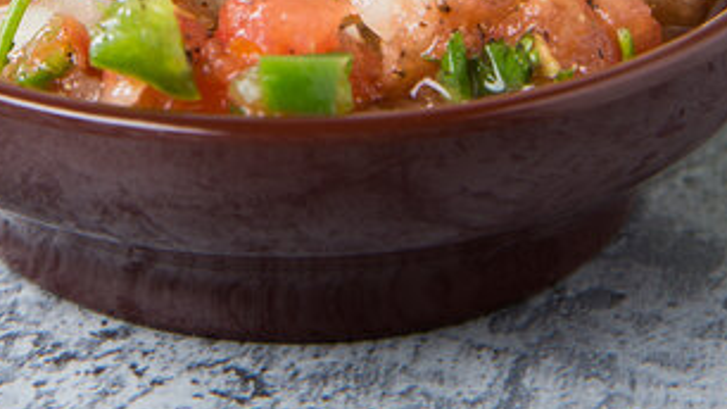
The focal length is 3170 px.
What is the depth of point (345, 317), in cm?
34.5
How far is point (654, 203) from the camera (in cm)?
37.3
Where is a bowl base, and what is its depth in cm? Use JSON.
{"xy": [295, 279], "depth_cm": 34.0}
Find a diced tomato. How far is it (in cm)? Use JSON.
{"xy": [542, 17], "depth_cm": 33.7}
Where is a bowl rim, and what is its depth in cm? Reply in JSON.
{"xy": [352, 124], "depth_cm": 31.6}
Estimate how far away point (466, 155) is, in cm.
31.9
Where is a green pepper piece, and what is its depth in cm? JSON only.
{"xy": [298, 86], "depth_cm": 32.5}
